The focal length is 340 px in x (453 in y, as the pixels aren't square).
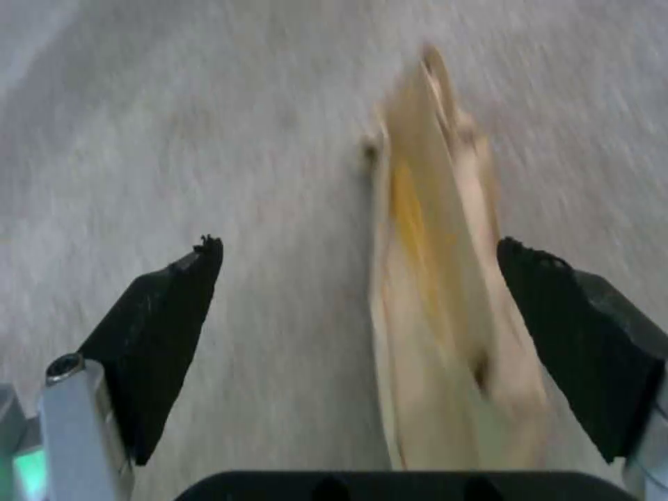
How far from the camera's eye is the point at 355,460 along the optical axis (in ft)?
0.616

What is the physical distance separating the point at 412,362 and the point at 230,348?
0.387ft

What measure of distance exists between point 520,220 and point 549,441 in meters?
0.093

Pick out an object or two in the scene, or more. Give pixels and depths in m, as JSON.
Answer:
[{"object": "brown scrap", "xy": [432, 278], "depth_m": 0.165}]

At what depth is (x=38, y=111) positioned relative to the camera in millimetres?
317

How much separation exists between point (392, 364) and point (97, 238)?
9.39 inches

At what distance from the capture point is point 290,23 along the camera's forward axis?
0.284 meters

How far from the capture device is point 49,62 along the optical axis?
0.333m

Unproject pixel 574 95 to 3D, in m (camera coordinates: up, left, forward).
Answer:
(0.076, -0.156, 0.220)

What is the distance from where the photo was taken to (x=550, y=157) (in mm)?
212

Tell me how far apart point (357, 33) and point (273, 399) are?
213 millimetres

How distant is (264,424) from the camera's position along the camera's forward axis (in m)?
0.202

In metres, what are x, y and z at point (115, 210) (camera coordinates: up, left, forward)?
(0.024, 0.174, 0.267)

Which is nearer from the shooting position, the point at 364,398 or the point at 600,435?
the point at 600,435

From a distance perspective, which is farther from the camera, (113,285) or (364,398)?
(113,285)

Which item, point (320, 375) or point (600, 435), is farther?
point (320, 375)

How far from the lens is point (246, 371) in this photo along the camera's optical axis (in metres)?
0.213

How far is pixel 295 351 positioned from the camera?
211mm
